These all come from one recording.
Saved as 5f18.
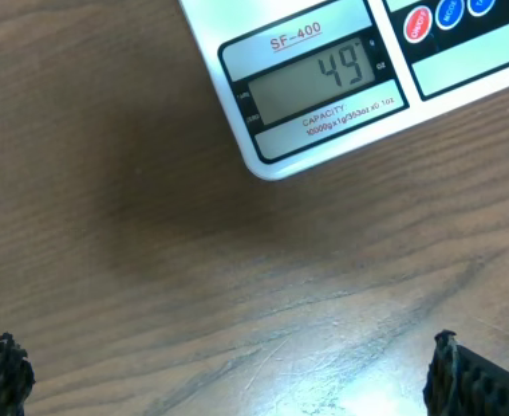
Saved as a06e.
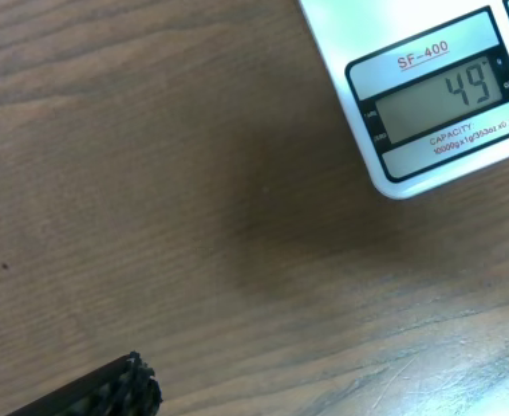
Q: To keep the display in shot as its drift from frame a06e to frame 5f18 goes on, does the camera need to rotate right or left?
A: left
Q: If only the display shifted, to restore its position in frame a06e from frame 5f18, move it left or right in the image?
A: right
